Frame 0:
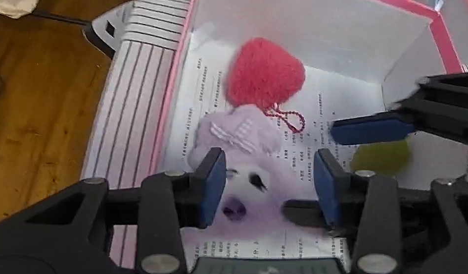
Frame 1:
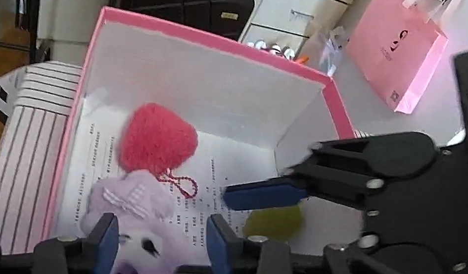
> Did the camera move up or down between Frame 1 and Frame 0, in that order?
Down
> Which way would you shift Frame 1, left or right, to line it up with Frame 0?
Right
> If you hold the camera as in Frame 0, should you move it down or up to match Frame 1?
Up
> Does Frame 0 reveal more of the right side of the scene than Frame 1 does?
No
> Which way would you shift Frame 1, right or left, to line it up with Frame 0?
Right
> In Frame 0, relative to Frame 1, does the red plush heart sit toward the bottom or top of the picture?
Top
